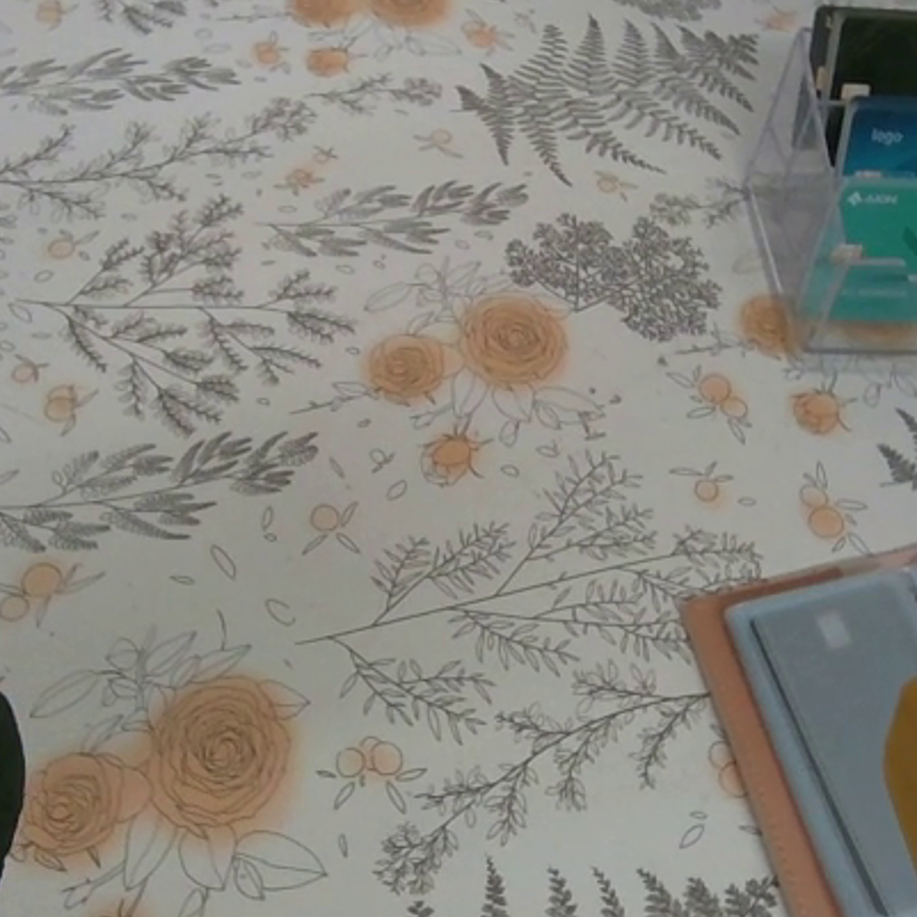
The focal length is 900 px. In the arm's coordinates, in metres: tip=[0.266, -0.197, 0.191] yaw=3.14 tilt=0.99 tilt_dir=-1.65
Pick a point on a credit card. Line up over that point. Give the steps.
Credit card: pixel (911, 140)
Spot straight below the gripper: (382, 861)
Offset right in the image ≈ 0.190 m
Offset up in the image ≈ 0.234 m
Image right, in the arm's axes = (cos(yaw), sin(yaw)) = (cos(3.14), sin(3.14)) = (-1.000, 0.002)
Image up, in the arm's axes = (-sin(yaw), cos(yaw)) = (-0.002, -1.000)
Move = offset right * image right + offset up * image up = 0.190 * (-1.000, 0.002) + 0.234 * (-0.002, -1.000) = (-0.190, -0.234) m
Goal = tip + move = (0.266, -0.197) + (-0.190, -0.234) = (0.076, -0.431) m
Distance to move = sqrt((-0.190)^2 + (-0.234)^2) = 0.301 m
Lined up already (within 0.02 m)? 0.301 >= 0.02, so no
